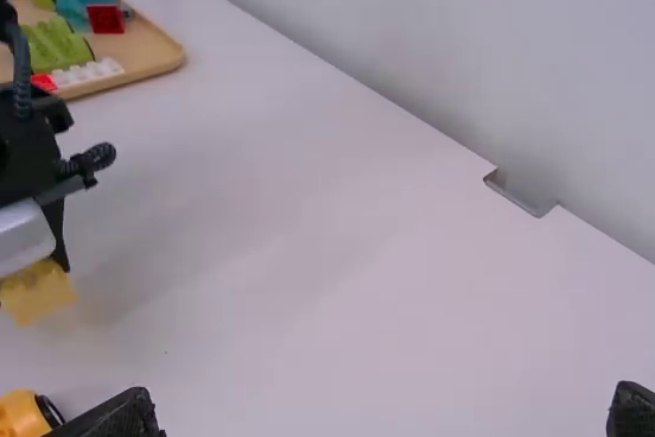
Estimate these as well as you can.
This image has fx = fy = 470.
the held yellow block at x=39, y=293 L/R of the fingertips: Left.
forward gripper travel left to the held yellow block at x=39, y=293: 0.152 meters.
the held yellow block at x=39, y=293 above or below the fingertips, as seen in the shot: Above.
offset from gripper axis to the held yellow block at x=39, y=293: 0.195 meters left; 0.069 meters down.
